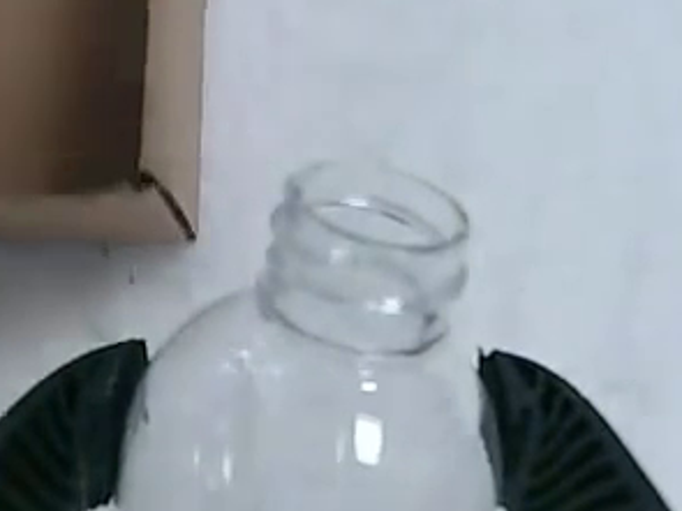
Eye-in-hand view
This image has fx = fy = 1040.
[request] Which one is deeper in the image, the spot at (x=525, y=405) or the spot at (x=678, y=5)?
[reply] The spot at (x=678, y=5) is further.
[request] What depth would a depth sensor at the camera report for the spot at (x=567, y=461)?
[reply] I'd estimate 11.3cm.
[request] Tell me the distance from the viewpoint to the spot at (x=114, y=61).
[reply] Roughly 23.6cm.
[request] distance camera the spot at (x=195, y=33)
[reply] About 21.6cm from the camera.
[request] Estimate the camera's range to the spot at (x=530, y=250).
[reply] About 22.7cm from the camera.
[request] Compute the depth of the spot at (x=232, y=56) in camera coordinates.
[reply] Roughly 23.6cm from the viewpoint.
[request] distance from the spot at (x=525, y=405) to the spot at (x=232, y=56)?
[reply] They're about 13.7cm apart.
